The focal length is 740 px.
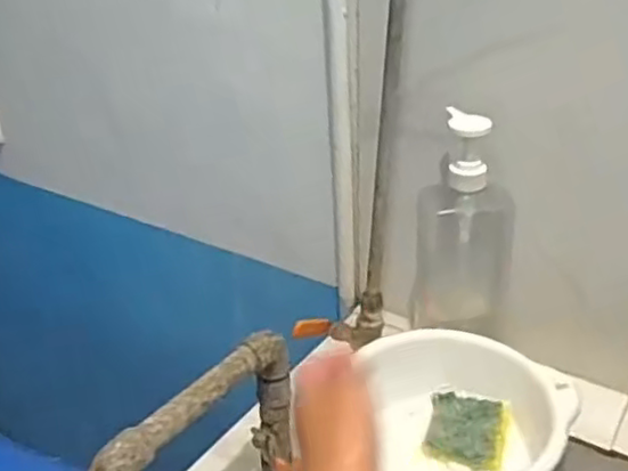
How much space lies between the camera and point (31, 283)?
143.1cm

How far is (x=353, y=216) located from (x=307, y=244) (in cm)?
13.2

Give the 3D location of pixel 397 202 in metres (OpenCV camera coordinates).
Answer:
(0.091, -0.036, 0.804)

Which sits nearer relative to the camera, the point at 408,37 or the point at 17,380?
the point at 408,37

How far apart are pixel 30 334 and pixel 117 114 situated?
0.624 meters

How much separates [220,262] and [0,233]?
0.562m

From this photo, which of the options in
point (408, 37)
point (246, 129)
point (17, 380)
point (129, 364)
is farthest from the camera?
point (17, 380)

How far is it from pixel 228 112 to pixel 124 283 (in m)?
0.434

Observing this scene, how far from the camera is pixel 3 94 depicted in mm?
1207

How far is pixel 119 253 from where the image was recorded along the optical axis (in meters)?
1.226

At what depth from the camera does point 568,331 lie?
0.762 meters

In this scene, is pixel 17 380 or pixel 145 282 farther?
pixel 17 380

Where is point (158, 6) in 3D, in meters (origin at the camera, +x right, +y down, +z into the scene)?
(-0.189, -0.280, 0.911)

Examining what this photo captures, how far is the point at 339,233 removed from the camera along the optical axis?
34.87 inches

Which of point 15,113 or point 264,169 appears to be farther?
point 15,113

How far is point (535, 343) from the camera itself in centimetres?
78.0

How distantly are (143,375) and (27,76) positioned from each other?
0.523 m

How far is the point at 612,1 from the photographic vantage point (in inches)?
23.53

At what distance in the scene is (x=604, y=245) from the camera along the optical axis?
0.684 meters

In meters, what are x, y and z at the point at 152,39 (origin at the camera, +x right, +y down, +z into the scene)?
(-0.205, -0.249, 0.948)

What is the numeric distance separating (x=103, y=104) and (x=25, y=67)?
16.1 centimetres

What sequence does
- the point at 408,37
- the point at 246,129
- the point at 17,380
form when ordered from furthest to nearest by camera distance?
the point at 17,380, the point at 246,129, the point at 408,37

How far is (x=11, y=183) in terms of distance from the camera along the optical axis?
1.325m
